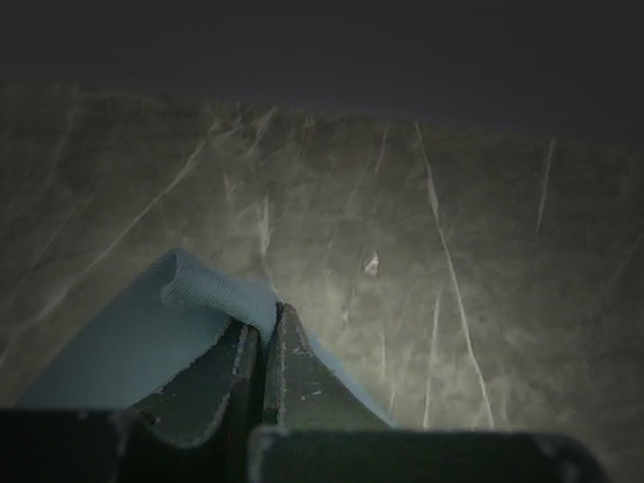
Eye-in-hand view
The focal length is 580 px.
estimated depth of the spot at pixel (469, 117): 0.35 meters
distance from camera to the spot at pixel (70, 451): 0.03 meters
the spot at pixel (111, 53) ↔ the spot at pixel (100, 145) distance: 0.05 meters
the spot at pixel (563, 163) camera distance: 0.36 meters
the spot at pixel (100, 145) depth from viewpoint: 0.29 meters
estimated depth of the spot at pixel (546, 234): 0.34 meters
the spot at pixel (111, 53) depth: 0.30 meters
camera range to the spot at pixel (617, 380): 0.32 meters
